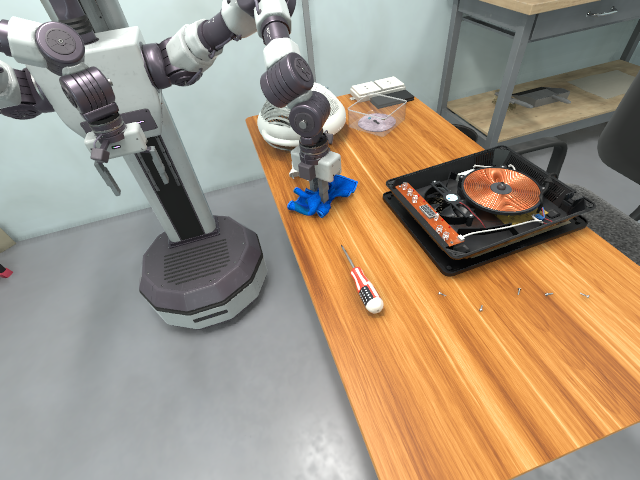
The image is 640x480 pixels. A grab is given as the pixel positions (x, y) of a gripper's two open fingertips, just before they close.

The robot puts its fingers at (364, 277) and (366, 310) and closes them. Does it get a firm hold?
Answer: No

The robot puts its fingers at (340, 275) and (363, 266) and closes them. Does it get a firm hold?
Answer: No

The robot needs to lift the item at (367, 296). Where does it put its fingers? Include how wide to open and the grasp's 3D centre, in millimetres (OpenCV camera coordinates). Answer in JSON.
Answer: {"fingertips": [[352, 297], [377, 287]], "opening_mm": 52, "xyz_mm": [86, 99, 659]}

